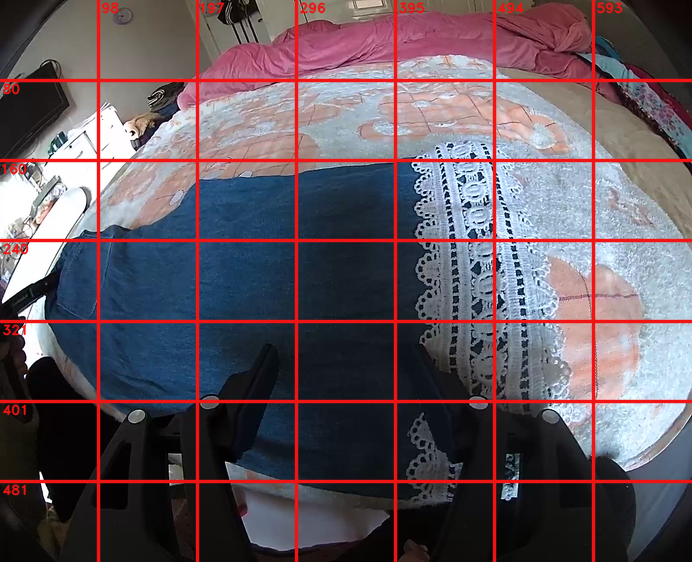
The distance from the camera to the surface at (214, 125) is 455 mm.
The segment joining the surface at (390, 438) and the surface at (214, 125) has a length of 626 mm.
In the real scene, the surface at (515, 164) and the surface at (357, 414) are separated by 226 mm, point to point.
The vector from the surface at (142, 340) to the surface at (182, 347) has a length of 49 mm.
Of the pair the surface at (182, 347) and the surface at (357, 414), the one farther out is the surface at (182, 347).
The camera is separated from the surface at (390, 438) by 99 mm.
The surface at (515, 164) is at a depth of 176 mm.
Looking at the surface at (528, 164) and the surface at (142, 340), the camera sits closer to the surface at (142, 340).
